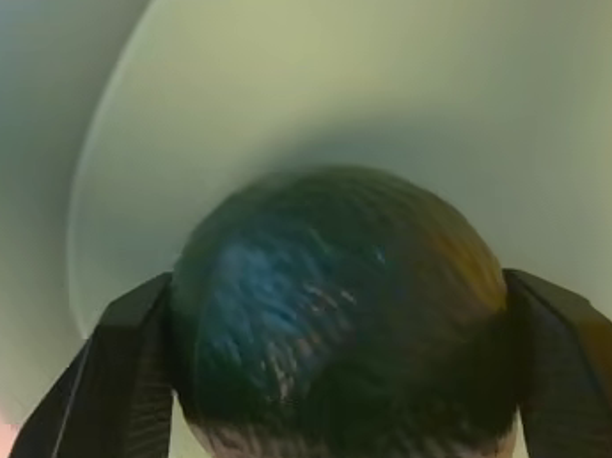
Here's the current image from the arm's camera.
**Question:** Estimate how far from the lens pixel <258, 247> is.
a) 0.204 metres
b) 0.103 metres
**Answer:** b)

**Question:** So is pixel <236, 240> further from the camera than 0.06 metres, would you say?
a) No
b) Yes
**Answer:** b)

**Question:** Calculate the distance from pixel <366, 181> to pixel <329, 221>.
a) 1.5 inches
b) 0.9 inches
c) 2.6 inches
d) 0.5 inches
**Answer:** d)

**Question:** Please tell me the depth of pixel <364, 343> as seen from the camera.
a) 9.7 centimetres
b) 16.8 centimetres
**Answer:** a)

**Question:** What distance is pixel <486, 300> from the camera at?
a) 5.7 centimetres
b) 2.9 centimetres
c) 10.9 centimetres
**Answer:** c)

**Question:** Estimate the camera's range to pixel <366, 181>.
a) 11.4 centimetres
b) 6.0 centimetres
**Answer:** a)

